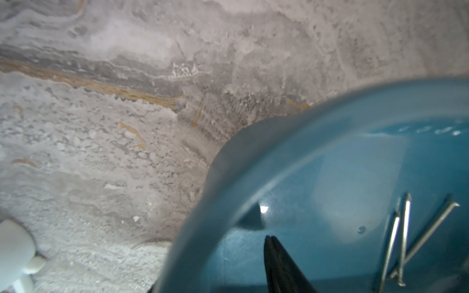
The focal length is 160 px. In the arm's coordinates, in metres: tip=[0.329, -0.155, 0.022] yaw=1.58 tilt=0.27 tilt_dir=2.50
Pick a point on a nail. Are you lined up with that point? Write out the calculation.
Nail: at (396, 219)
Where the gripper would land: (228, 229)
Offset right in the image: about 0.116 m
Offset up in the image: about -0.001 m
Image right, in the arm's axes = (cos(yaw), sin(yaw)) = (cos(1.58), sin(1.58)) = (-0.009, 1.000)
Image up, in the arm's axes = (-sin(yaw), cos(yaw)) = (-1.000, -0.009)
Move = offset right * image right + offset up * image up = 0.116 * (-0.009, 1.000) + (-0.001) * (-1.000, -0.009) = (0.000, 0.116) m
Goal = tip + move = (0.329, -0.155) + (0.000, 0.116) = (0.329, -0.039) m
Distance to move = sqrt(0.000^2 + 0.116^2) = 0.116 m
Lined up (within 0.02 m)? 0.116 >= 0.02, so no
